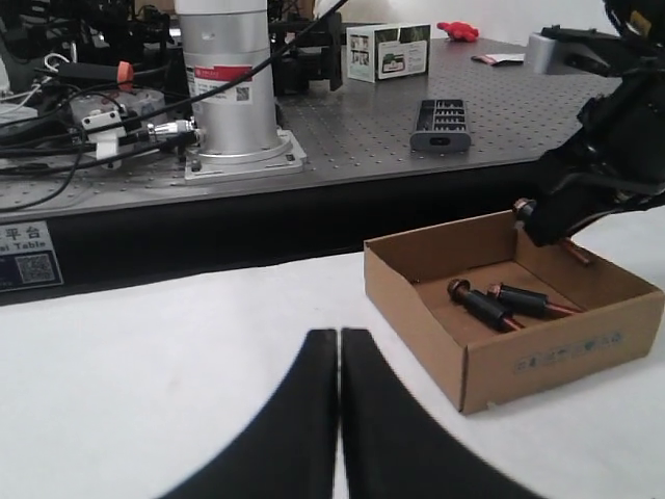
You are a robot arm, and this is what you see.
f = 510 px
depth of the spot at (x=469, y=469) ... 6.5cm
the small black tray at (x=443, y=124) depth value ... 62.0cm
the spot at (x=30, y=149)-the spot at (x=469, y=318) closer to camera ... the spot at (x=469, y=318)
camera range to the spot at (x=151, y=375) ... 35.3cm
